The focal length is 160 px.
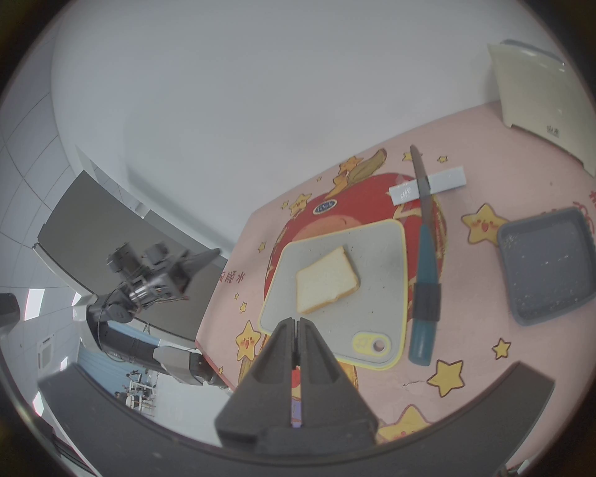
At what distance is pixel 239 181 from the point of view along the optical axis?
23.49 inches

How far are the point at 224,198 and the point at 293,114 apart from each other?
1.646ft

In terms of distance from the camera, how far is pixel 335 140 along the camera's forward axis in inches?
15.10

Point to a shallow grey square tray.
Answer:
(547, 264)

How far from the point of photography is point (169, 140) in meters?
0.48

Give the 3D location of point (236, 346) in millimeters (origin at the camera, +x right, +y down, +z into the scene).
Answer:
(-135, 238, 301)

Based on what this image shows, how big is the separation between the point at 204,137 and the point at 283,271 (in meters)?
0.52

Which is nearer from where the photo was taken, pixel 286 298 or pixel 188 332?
pixel 286 298

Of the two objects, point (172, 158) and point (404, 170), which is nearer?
point (404, 170)

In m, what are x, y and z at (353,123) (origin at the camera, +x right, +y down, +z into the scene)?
(0.139, -0.282, 0.334)

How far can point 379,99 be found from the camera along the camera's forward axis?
266 mm

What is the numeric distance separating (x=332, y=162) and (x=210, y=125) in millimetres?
410

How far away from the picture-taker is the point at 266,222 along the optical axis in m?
0.55

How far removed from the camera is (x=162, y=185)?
73.6cm

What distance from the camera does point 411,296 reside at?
15.1 centimetres

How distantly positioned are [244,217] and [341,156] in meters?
0.56

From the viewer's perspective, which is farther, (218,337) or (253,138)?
(253,138)

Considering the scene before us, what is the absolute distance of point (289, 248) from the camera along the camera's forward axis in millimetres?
366
